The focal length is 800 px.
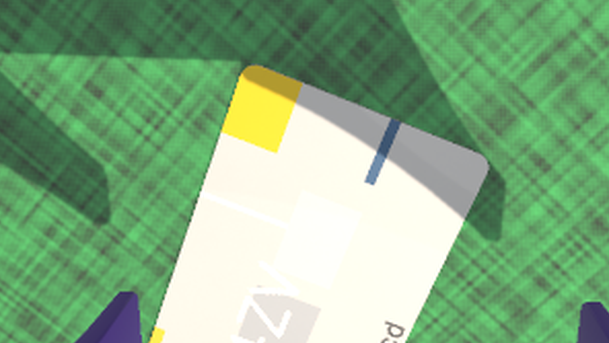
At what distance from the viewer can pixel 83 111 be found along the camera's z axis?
0.170 m

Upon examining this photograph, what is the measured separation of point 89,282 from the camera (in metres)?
0.182

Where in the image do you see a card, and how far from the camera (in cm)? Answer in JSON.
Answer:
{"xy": [303, 268], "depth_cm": 17.5}

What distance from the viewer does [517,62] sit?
158 mm

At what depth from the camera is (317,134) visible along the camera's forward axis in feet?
0.543

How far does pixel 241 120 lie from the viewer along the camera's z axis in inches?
6.55
